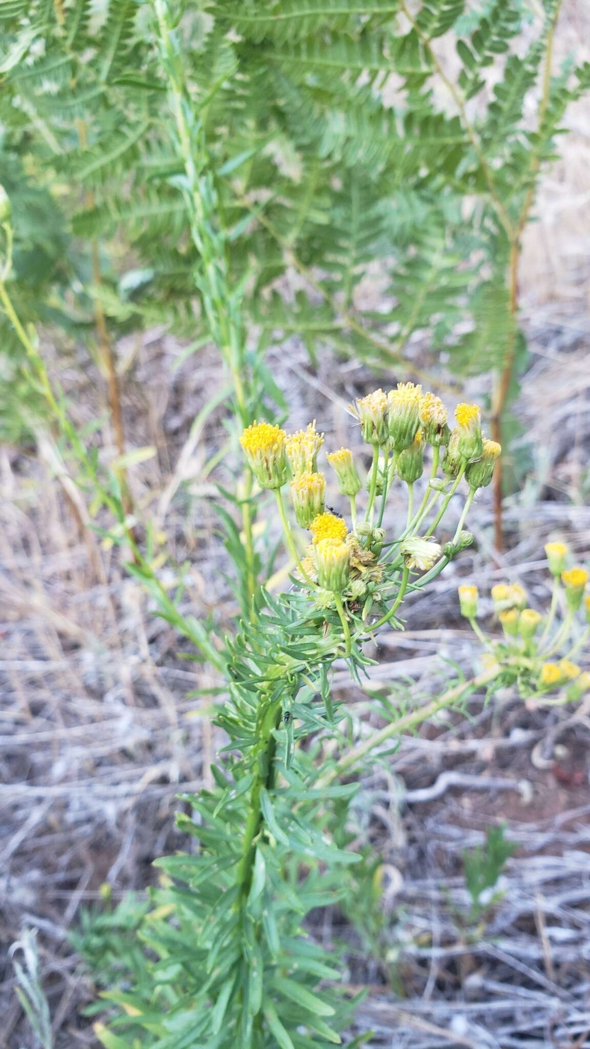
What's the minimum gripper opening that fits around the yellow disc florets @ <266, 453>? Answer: Maybe 0.008 m.
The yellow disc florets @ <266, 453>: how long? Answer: It comes to about 0.013 m.
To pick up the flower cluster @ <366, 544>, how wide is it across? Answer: 0.045 m, roughly.
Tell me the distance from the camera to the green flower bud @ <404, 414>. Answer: I'd say 0.179 m.
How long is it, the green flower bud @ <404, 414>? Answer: 0.013 m or so.
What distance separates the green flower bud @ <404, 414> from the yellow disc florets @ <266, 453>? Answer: About 0.027 m.
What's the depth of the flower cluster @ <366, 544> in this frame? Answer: Around 0.176 m.
